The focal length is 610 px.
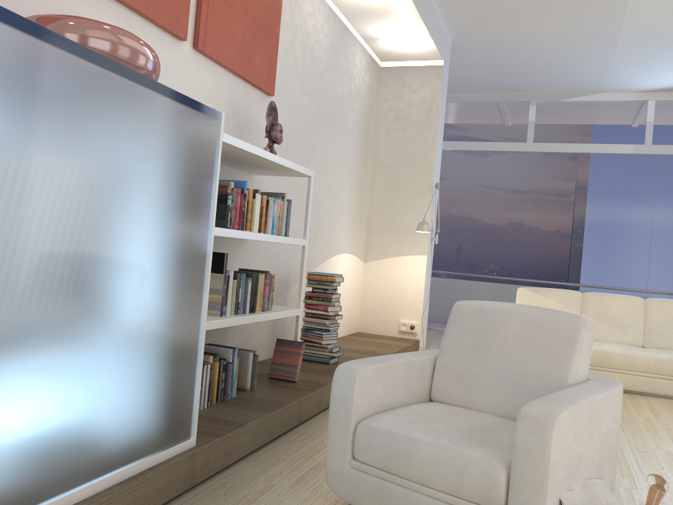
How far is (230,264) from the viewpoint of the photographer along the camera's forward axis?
4.07 meters

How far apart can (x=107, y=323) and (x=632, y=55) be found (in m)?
6.98

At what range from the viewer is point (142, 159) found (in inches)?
81.9

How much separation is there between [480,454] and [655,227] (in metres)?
7.34

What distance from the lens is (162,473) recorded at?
2289 mm

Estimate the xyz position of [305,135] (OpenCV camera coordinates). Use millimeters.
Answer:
(-260, -972, 5065)

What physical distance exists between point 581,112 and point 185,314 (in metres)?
8.51

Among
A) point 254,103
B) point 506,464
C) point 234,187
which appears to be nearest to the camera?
point 506,464

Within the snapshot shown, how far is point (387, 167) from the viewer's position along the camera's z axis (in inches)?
270

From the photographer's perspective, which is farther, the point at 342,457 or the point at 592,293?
the point at 592,293

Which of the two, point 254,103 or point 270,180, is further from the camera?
point 270,180

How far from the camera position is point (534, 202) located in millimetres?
14843

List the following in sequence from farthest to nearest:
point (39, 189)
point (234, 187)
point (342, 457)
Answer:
point (234, 187) → point (342, 457) → point (39, 189)

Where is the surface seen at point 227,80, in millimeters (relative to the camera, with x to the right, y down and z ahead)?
(-689, -1083, 3847)

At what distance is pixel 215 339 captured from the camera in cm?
397

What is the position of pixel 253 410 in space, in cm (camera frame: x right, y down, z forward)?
(-43, 82, 319)

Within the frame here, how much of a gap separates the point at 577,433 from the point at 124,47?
2028 millimetres

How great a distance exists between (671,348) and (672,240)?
291 cm

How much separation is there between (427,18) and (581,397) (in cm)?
454

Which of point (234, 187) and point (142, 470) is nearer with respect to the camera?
point (142, 470)

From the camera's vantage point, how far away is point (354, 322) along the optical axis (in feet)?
22.2

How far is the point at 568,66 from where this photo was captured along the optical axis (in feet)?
24.8

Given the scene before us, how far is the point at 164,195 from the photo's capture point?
222 cm
